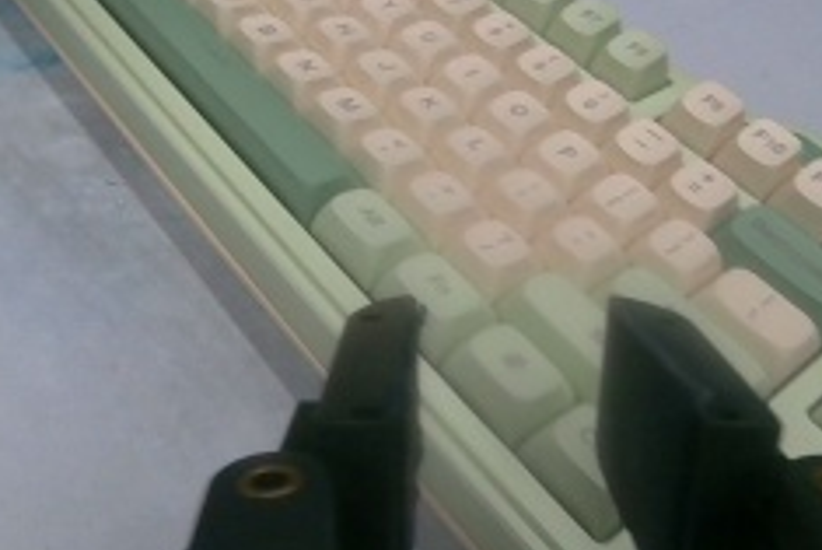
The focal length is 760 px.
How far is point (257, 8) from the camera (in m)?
0.213
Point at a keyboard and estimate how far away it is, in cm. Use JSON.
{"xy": [411, 124], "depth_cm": 19.3}
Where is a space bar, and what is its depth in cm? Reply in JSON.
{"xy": [278, 141], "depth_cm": 18.0}
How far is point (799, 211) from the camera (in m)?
0.190
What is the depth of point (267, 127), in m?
0.182
